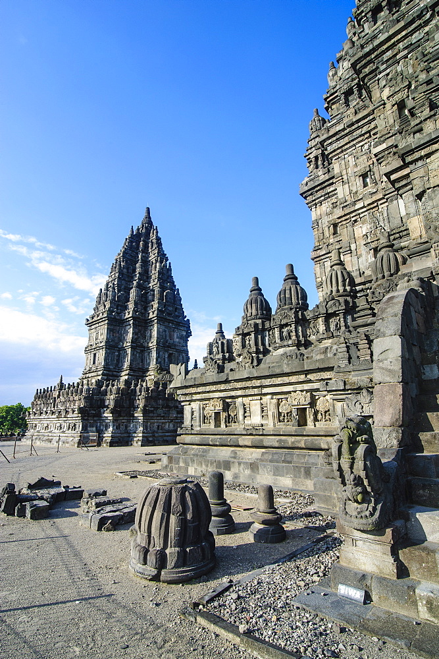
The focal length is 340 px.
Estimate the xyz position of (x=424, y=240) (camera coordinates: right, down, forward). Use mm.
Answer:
(5008, -2175, 8367)

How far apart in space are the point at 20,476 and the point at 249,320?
46.7 feet

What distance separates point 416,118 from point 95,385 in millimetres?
42495

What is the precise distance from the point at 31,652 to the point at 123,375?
43.1 meters

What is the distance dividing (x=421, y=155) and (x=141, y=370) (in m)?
40.8

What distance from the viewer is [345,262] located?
20.7 m

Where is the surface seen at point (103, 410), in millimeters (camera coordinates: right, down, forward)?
(-11733, 8166, 34750)

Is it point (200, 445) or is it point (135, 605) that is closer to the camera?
point (135, 605)

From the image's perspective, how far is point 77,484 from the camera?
1173 centimetres

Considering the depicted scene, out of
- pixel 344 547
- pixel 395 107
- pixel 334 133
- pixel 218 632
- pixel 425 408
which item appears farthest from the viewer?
pixel 334 133

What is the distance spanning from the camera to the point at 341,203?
2203cm

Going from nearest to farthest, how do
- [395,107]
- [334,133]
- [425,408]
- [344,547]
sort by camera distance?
[344,547], [425,408], [395,107], [334,133]

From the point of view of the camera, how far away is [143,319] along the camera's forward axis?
48.0 m

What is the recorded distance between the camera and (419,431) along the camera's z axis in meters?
4.98

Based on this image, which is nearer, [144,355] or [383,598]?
[383,598]

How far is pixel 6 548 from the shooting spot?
18.9 feet

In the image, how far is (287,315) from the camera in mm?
18734

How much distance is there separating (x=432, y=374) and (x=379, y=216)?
628 inches

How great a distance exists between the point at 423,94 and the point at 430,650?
11932 mm

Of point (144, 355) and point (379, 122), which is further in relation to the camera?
point (144, 355)

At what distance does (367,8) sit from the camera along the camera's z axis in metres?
14.3

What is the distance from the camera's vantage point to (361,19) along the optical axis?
14969 millimetres

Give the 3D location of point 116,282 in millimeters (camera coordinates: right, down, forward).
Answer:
(-15163, -6905, 50344)
